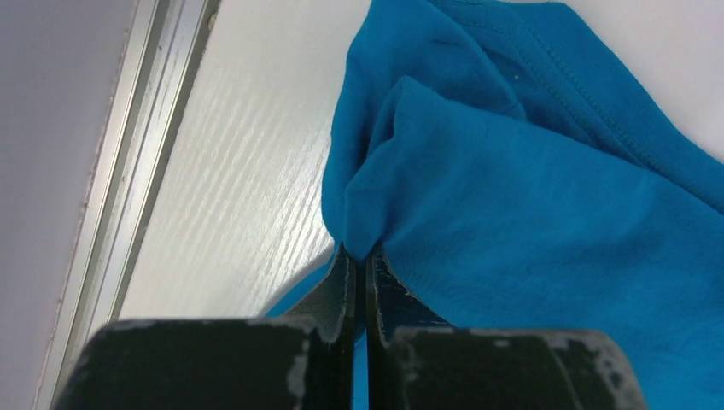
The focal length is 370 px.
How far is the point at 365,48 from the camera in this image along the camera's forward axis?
134 millimetres

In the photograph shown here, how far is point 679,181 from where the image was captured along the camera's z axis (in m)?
0.14

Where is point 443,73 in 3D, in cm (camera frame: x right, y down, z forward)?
(2.8, -4.9, 13.5)

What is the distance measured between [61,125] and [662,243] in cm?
25.9

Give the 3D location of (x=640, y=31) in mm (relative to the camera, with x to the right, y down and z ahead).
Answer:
(98, -63, 132)

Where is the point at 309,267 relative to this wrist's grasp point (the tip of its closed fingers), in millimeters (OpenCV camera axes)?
(-24, 9, 18)

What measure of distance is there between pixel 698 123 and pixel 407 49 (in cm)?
11.4

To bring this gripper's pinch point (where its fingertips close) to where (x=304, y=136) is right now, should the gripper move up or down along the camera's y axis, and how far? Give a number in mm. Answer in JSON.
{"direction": "up", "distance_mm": 47}

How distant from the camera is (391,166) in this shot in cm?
13.8

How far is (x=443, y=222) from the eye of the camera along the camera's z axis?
147 mm

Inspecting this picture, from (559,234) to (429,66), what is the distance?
8.1 centimetres

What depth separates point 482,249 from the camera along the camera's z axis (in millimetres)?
151

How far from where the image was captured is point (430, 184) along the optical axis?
141 mm

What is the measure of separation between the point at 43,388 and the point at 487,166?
276 mm

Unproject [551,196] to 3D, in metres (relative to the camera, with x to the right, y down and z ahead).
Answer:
(0.070, -0.004, 0.139)

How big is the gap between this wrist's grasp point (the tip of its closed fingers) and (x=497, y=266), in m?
0.06

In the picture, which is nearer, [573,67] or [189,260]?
[573,67]

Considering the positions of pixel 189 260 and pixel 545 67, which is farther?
pixel 189 260

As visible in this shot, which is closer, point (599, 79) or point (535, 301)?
point (599, 79)

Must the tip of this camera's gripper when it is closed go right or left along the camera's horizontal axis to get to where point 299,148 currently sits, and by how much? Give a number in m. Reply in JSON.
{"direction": "left", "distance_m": 0.026}

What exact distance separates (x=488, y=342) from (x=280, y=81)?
13.4 cm

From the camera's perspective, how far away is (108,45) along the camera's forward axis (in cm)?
15.4

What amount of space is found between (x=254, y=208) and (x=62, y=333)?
144 millimetres

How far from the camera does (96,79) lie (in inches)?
6.28

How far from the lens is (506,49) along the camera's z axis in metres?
0.13
